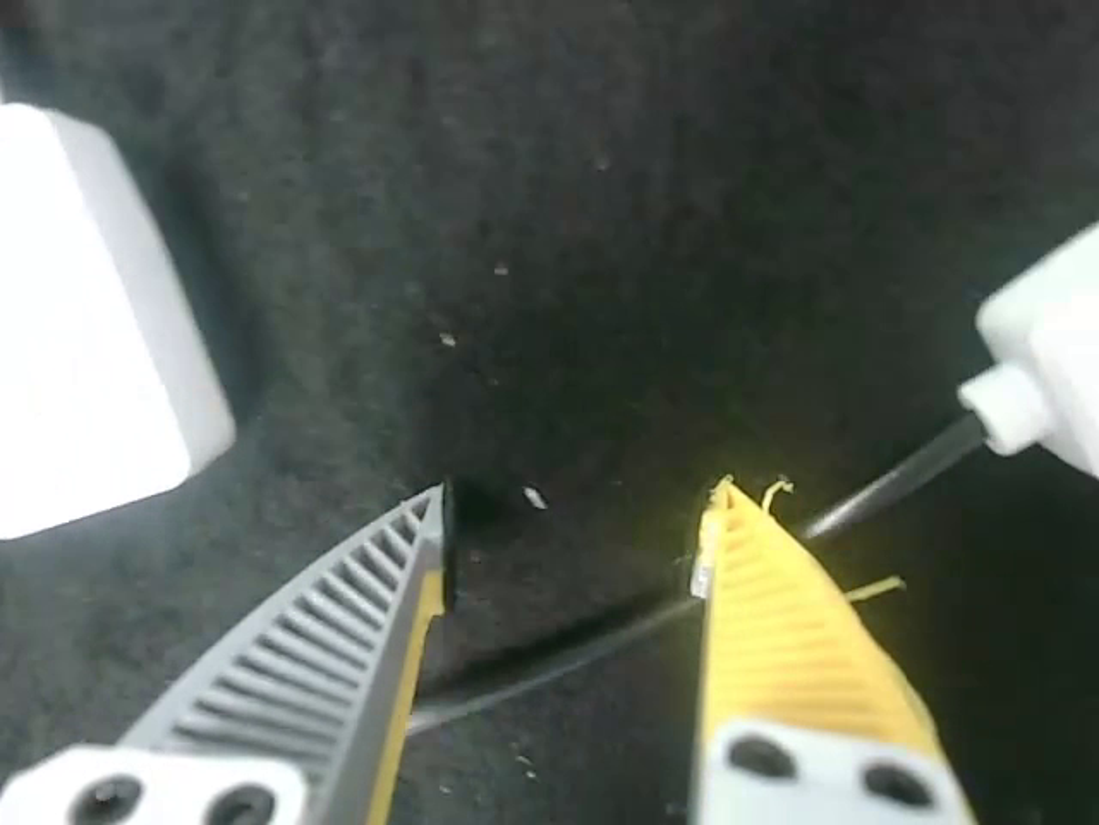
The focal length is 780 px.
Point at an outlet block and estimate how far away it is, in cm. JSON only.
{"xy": [86, 344], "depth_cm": 10.5}
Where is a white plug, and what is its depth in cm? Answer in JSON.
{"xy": [1050, 363], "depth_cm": 10.3}
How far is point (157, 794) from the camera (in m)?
0.068
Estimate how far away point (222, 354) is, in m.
0.123
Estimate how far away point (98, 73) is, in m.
0.115
